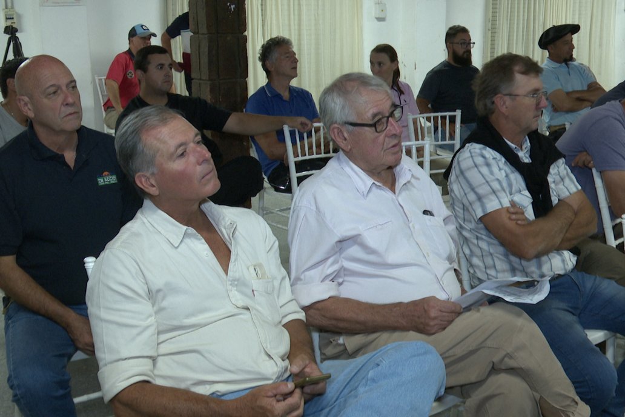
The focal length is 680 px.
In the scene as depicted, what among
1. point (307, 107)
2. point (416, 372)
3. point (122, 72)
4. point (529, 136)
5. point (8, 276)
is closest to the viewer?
point (416, 372)

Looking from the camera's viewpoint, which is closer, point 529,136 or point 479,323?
point 479,323

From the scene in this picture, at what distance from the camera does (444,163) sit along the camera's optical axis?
4.56 m

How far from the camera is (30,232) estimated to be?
1968 mm

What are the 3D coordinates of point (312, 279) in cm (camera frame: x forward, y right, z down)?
(181, 0, 19)

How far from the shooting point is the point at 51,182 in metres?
2.01

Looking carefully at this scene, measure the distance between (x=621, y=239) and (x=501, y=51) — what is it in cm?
633

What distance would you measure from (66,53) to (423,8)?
12.6 ft

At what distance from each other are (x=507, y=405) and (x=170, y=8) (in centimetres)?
617

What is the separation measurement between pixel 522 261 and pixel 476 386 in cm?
55

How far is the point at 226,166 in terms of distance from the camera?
349 cm

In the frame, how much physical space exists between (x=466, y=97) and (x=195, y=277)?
3991mm

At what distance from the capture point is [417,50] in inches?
308

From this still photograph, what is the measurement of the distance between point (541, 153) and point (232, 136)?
1837 mm

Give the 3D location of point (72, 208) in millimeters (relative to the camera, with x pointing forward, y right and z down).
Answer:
(2008, -708, 1)

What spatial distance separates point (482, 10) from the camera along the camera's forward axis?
8180 millimetres

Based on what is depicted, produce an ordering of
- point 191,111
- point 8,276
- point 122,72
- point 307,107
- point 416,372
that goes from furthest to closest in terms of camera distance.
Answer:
point 122,72, point 307,107, point 191,111, point 8,276, point 416,372

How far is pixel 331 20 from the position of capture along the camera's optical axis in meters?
7.87

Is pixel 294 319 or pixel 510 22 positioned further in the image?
pixel 510 22

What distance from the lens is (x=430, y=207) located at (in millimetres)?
2027

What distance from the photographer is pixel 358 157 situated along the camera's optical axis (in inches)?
77.2

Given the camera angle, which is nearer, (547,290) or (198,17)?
(547,290)

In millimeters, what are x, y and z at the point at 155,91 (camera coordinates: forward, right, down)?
(3363, -773, -578)
